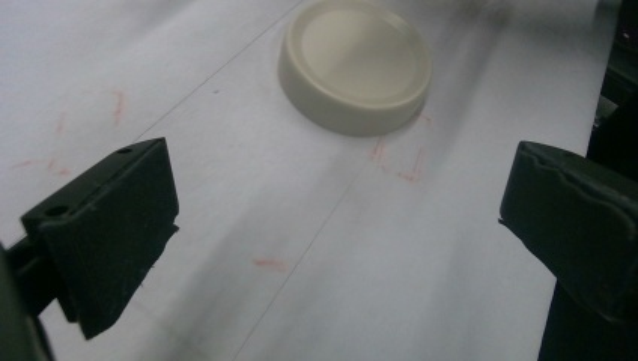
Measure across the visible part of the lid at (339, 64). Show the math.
True span ≈ 7.8 cm
Edge pixels: (282, 50), (426, 86)
Span in the image = √((426 − 282)² + (86 − 50)²) = 148 px
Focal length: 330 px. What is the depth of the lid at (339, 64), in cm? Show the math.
Distance = focal length × true span ÷ span in the image = 330 × 7.8 ÷ 148 = 17.4 cm
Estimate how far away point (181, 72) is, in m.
0.167
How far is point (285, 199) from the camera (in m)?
0.149
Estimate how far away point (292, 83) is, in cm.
16.7
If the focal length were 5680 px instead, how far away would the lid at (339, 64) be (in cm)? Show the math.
Distance = focal length × true span ÷ span in the image = 5680 × 7.8 ÷ 148 = 299.4 cm
